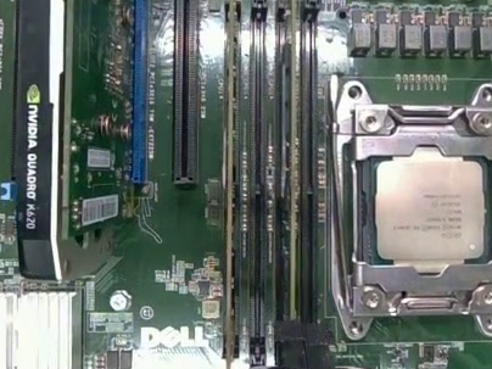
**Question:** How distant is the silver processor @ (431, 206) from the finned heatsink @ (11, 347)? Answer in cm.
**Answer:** Measured point to point, the finned heatsink @ (11, 347) and the silver processor @ (431, 206) are 16.7 cm apart.

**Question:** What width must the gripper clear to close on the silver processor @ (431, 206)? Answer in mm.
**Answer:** The silver processor @ (431, 206) measures 45 mm across.

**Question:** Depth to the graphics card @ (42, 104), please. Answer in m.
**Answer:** From where the picture was taken, the graphics card @ (42, 104) is about 0.122 m away.

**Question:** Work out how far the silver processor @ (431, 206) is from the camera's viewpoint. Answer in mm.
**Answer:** The silver processor @ (431, 206) is at a depth of 188 mm.

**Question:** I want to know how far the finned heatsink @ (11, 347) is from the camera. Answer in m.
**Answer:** In camera coordinates, the finned heatsink @ (11, 347) has a depth of 0.175 m.

